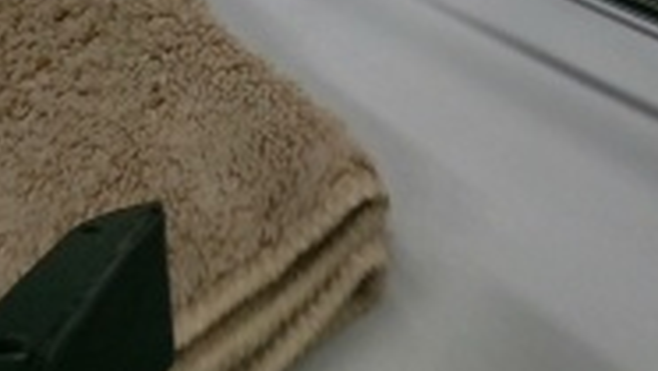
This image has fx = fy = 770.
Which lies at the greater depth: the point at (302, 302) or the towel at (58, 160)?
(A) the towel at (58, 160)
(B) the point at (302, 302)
A
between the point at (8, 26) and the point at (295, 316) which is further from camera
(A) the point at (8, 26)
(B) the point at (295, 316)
A
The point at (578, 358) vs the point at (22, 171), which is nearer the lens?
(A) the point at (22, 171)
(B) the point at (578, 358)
B
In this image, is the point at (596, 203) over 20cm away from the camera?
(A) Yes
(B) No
B
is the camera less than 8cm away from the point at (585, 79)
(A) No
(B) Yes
A
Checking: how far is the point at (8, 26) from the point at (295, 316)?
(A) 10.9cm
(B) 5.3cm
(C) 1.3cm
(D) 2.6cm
A
